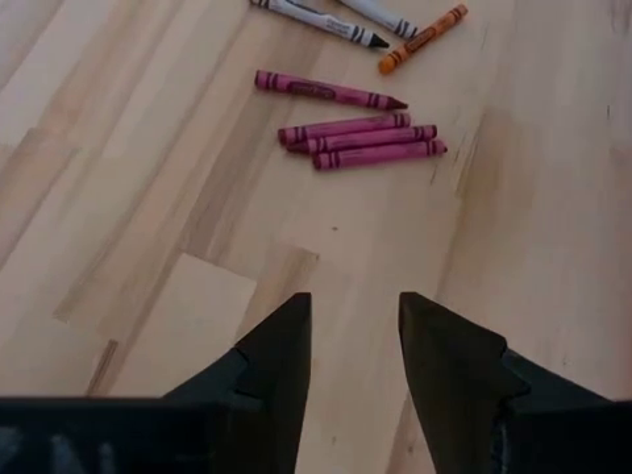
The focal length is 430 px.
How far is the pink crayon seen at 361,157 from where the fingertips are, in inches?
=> 5.9 in.
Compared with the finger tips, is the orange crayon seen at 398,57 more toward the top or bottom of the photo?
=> Top.
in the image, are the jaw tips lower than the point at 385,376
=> No.
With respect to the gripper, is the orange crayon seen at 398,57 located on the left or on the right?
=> Right.
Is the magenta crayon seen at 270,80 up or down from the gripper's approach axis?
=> Up.
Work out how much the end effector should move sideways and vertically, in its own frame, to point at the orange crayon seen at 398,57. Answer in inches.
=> 1.4 in to the right / 2.9 in up.
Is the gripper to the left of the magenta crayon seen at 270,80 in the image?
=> No.
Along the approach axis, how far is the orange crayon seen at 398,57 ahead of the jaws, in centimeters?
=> 19.4 cm.
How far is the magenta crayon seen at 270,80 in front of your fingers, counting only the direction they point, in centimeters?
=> 16.6 cm.
